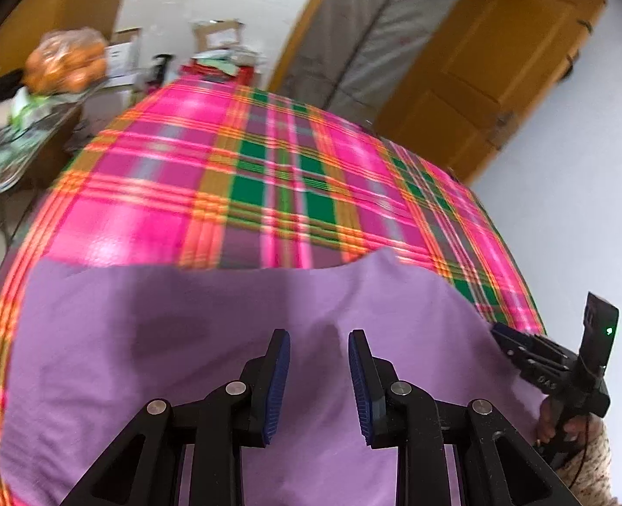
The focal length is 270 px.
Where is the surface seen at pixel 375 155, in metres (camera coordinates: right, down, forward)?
(0.113, -0.176, 0.447)

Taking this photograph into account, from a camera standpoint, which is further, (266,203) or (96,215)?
(266,203)

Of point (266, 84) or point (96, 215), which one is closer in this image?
point (96, 215)

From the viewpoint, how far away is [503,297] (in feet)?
1.14

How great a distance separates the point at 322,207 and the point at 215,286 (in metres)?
0.16

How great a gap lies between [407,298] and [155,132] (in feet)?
1.06

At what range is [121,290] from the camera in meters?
0.12

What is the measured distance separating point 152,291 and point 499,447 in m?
0.17

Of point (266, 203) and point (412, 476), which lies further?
point (266, 203)

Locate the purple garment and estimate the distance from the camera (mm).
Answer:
[193,338], 131 mm

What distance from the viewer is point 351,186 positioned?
13.15 inches

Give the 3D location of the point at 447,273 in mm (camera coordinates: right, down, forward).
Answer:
(174, 25, 308)

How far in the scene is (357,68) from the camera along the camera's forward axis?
4.801 feet

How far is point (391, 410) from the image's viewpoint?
0.230ft

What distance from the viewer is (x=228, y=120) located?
1.073 feet

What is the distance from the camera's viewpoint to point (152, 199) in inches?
7.83

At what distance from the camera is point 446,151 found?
42.60 inches

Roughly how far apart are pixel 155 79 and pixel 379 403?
1.57 metres

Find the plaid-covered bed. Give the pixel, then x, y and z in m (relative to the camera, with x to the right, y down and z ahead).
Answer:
(236,164), at (-0.080, -0.095, 0.270)
